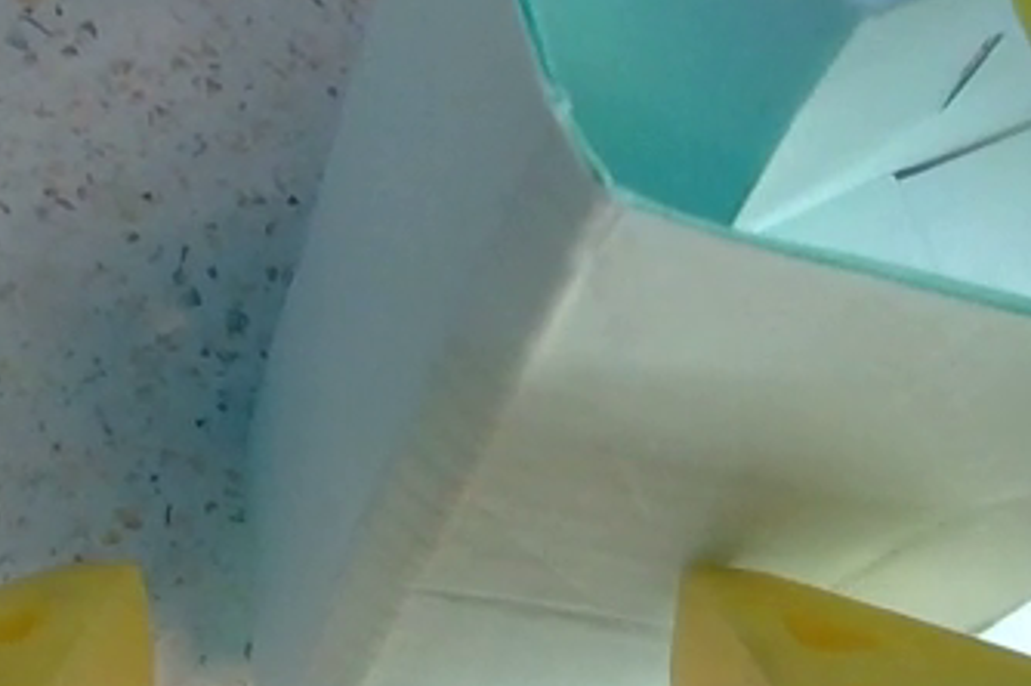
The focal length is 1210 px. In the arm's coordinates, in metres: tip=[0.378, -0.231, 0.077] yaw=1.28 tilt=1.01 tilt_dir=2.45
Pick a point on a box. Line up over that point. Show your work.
Box: pixel (643, 375)
Going straight down, the gripper lands at: (411, 628)
Gap right in the picture: about -0.002 m
Gap up in the picture: about 0.013 m
Picture right, in the arm's axes = (cos(yaw), sin(yaw)) = (cos(1.28), sin(1.28)) = (0.287, 0.958)
Picture up, in the arm's axes = (-sin(yaw), cos(yaw)) = (-0.958, 0.287)
Move = gap right * picture right + gap up * picture up = -0.002 * (0.287, 0.958) + 0.013 * (-0.958, 0.287) = (-0.013, 0.002) m
New position = tip + move = (0.378, -0.231) + (-0.013, 0.002) = (0.365, -0.229) m
Length of the move = sqrt((-0.013)^2 + 0.002^2) = 0.013 m
Already lined up (within 0.02 m)? 0.013 < 0.02, so yes
